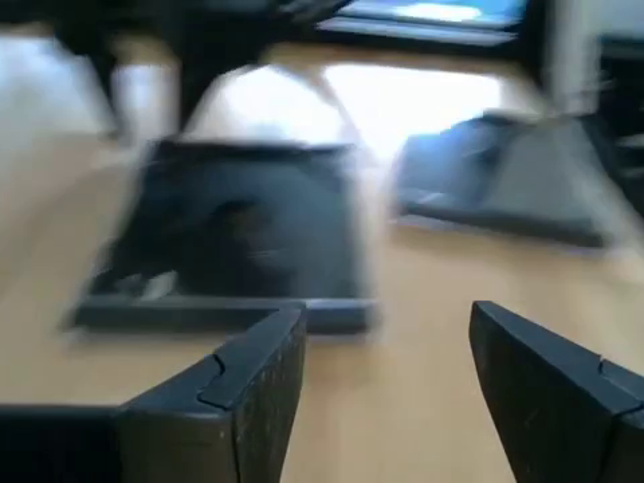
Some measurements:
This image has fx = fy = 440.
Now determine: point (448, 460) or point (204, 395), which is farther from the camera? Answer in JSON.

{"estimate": "point (448, 460)"}

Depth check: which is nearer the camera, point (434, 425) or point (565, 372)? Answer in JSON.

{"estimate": "point (565, 372)"}

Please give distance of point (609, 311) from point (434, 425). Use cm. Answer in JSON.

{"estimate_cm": 11.7}

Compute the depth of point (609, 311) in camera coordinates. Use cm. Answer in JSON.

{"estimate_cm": 21.0}

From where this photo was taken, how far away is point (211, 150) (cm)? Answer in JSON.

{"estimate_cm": 28.5}

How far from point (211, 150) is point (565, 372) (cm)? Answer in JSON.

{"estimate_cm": 25.8}

